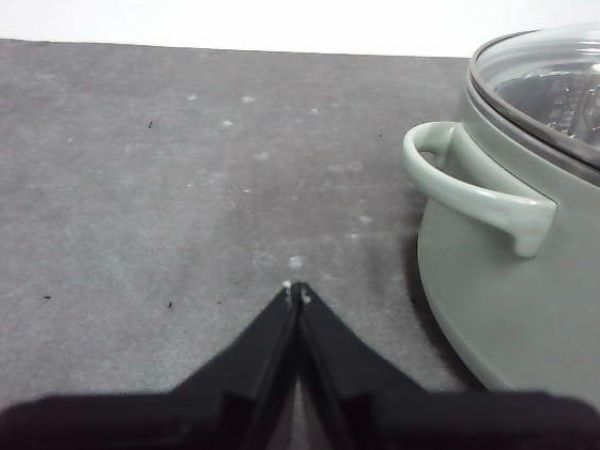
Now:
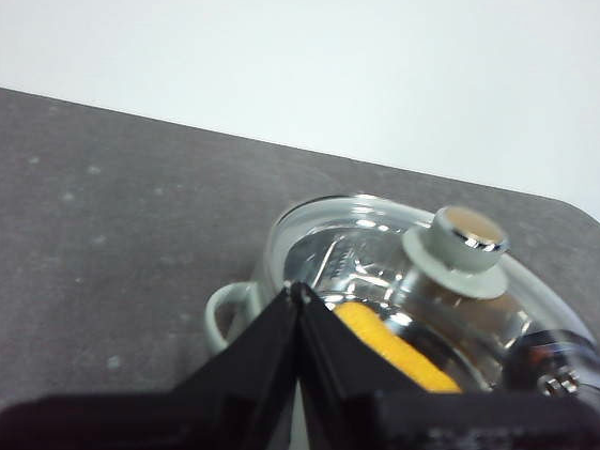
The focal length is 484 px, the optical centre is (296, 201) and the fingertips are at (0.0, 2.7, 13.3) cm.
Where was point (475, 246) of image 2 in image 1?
out of view
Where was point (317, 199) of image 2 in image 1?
[514, 35]
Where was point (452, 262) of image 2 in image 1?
out of view
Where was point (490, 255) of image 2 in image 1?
out of view
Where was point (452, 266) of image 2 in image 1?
out of view
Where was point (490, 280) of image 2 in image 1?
out of view
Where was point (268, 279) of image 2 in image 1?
[482, 114]
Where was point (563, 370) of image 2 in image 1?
out of view
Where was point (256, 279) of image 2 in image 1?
[462, 117]
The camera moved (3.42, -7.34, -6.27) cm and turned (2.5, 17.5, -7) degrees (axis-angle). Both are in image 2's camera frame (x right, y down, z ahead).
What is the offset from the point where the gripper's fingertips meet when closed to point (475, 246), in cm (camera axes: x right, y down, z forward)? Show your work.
In image 1: out of view, so can't triangulate
Depth ≈ 28.4 cm
Right of the camera = (x - centre x) * depth / focal length = (475 - 296) * 28.4 / 484 = 10.5 cm
Down from the camera = (y - centre y) * depth / focal length = (246 - 201) * 28.4 / 484 = 2.6 cm
From the fingertips = (right, down, depth) - fingertips = (10.5, 2.6, 28.4) - (0.0, 2.7, 13.3) = (10.5, -0.1, 15.1) cm
Is that point where the fingertips would close? no
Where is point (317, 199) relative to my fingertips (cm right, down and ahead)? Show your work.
In image 1: (514, 35)
Lens distortion: small
With the camera's turn undone = (514, 35) rotated by (-2.5, -17.5, 7) degrees = (367, 88)
Disparity in y = 88 - 199 = -111 px
Pixels from centre = 88 - 201 = -113 px
Depth = (focal length * move down - pixels from centre * move ahead) / disparity = (484 * (-7.34) - (-113) * (-6.27)) / (-111) = (-3552.56 - 708.51) / (-111) = -4261.07 / (-111) = 38.4 cm
Right of the camera = (x - centre x) * depth / focal length = (317 - 296) * 38.4 / 484 = 1.7 cm
Down from the camera = (y - centre y) * depth / focal length = (199 - 201) * 38.4 / 484 = -0.2 cm
From the fingertips = (right, down, depth) - fingertips = (1.7, -0.2, 38.4) - (0.0, 2.7, 13.3) = (1.7, -2.9, 25.1) cm
Is that point where the fingertips would close? no
